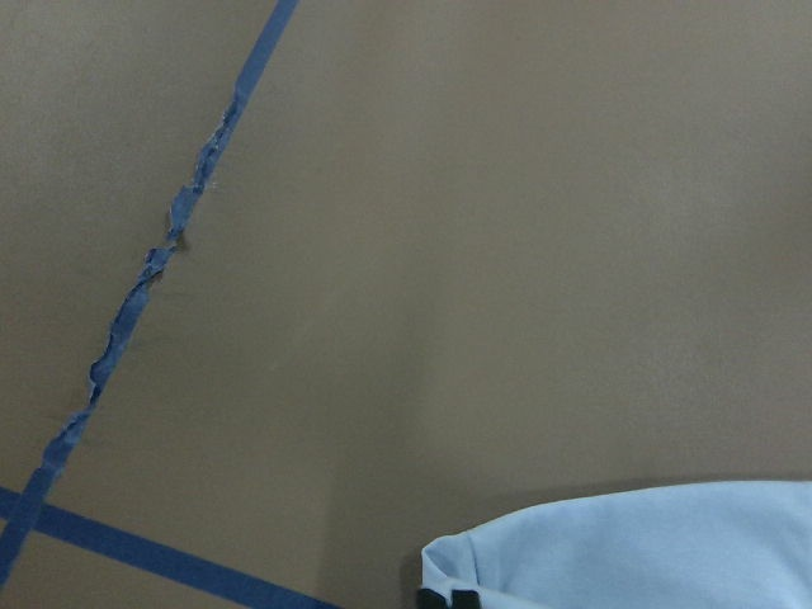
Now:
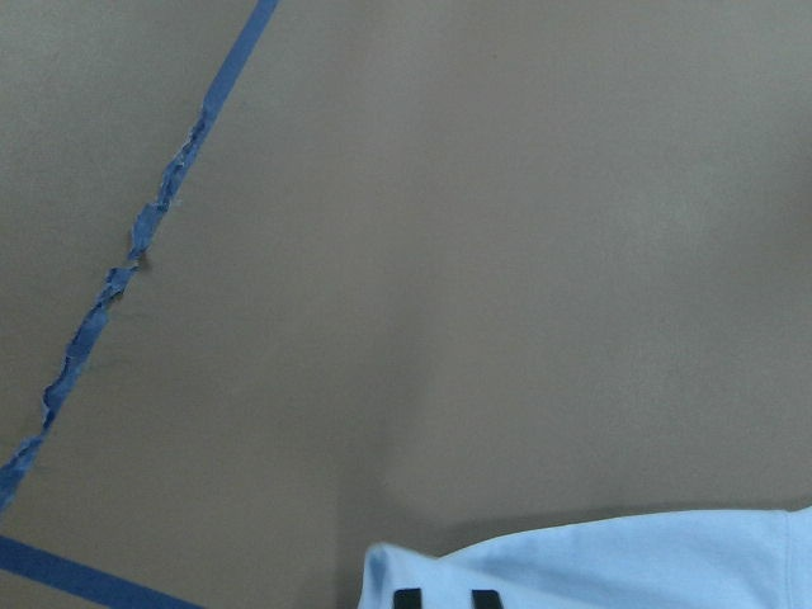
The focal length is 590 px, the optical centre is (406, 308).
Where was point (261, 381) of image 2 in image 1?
[298, 357]
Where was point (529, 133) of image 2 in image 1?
[556, 113]
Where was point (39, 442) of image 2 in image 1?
[87, 416]
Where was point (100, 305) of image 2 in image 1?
[141, 284]
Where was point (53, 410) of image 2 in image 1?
[99, 385]
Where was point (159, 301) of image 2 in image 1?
[197, 280]
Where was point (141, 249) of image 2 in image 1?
[179, 230]
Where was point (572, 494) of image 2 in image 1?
[604, 465]
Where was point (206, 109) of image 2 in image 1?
[238, 94]
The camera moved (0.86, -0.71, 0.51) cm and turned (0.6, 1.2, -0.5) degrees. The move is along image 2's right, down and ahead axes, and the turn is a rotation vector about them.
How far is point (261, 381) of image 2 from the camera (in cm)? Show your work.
Same point in image 1: (298, 357)
Lens distortion: small
Without the rotation = (298, 357) rotated by (-0.6, -1.2, 0.5) degrees = (285, 362)
Shift in x = 285 - 261 = 24 px
Pixels from centre = 285 - 406 = -121 px
Depth = (focal length · move right - pixels from centre · move ahead) / shift = (590 · 0.86 - (-121) · 0.51) / 24 = (507.4 - (-61.71)) / 24 = 569.11 / 24 = 23.7 cm
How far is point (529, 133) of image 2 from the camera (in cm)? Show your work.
Same point in image 1: (556, 113)
Lens distortion: small
Without the rotation = (556, 113) rotated by (-0.6, -1.2, 0.5) degrees = (544, 122)
Shift in x = 544 - 529 = 15 px
Pixels from centre = 544 - 406 = 138 px
Depth = (focal length · move right - pixels from centre · move ahead) / shift = (590 · 0.86 - 138 · 0.51) / 15 = (507.4 - 70.38) / 15 = 437.02 / 15 = 29.1 cm
